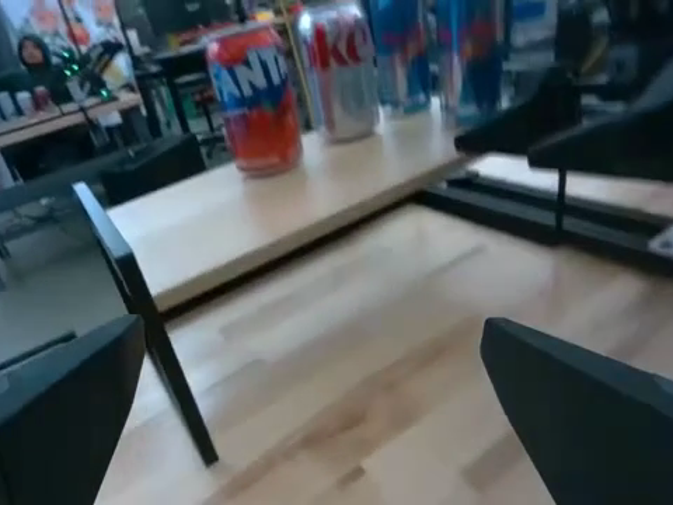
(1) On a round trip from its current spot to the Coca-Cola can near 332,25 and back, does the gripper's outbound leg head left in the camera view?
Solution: no
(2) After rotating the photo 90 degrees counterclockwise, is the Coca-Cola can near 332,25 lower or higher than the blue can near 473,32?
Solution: lower
